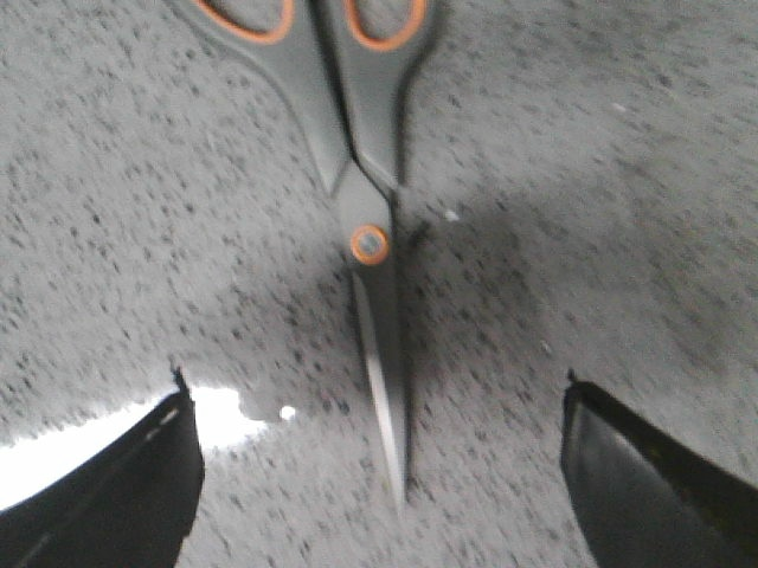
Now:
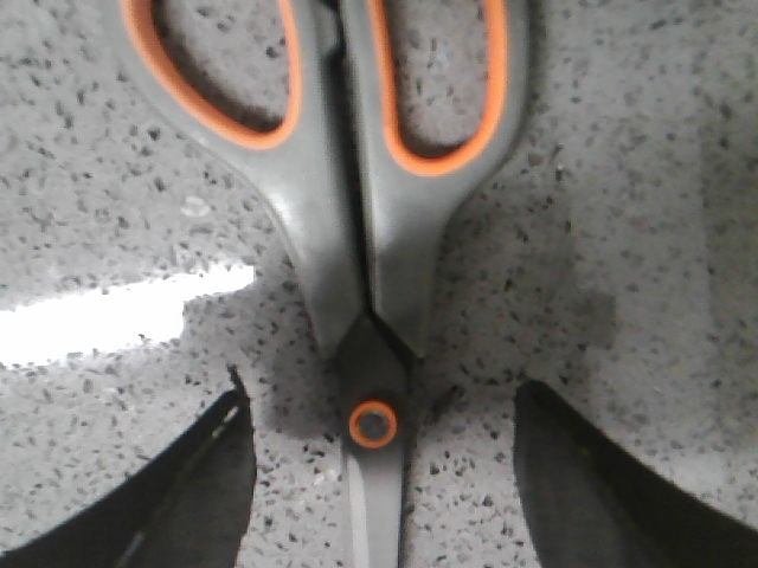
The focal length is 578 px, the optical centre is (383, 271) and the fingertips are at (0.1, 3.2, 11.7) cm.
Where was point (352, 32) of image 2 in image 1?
out of view
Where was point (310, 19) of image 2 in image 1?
out of view
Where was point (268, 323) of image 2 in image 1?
[282, 188]
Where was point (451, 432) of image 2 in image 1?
[428, 258]
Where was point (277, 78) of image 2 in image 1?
[272, 8]
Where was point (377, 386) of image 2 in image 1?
[368, 216]
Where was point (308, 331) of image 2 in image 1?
[312, 190]
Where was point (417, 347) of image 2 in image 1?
[393, 184]
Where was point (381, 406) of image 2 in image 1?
[373, 228]
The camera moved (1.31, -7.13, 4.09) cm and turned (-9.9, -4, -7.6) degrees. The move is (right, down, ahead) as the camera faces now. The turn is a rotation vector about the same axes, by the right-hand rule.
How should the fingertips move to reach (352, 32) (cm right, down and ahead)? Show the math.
In image 1: out of view, so can't triangulate
Depth by eye: about 11.1 cm
Right of the camera = (x - centre x) * depth / focal length = (352 - 383) * 11.1 / 578 = -0.6 cm
Down from the camera = (y - centre y) * depth / focal length = (32 - 271) * 11.1 / 578 = -4.6 cm
Offset = (right, down, depth) - fingertips = (-0.6, -4.6, 11.1) - (0.1, 3.2, 11.7) = (-0.7, -7.8, -0.6) cm
Between the fingers? no
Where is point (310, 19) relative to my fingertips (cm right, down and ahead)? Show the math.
In image 1: out of view, so can't triangulate
Depth by eye: about 10.9 cm
Right of the camera = (x - centre x) * depth / focal length = (310 - 383) * 10.9 / 578 = -1.4 cm
Down from the camera = (y - centre y) * depth / focal length = (19 - 271) * 10.9 / 578 = -4.8 cm
Offset = (right, down, depth) - fingertips = (-1.4, -4.8, 10.9) - (0.1, 3.2, 11.7) = (-1.5, -8.0, -0.8) cm
Between the fingers? no
